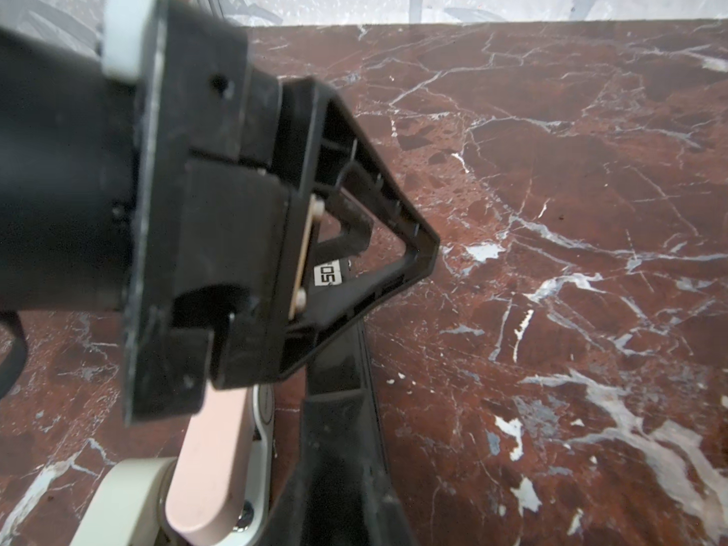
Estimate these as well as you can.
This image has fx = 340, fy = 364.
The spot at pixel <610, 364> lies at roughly 16.8 cm from the camera.
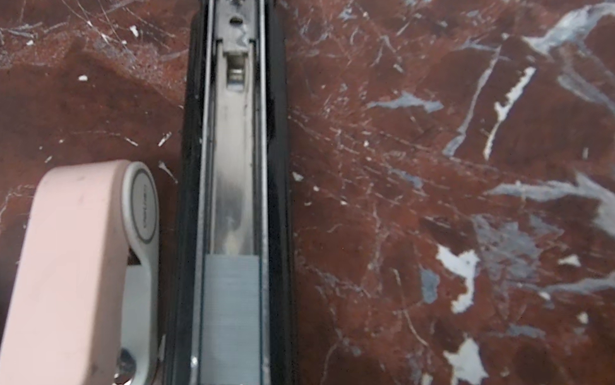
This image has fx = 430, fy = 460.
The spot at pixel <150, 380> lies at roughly 11.5 cm from the camera.
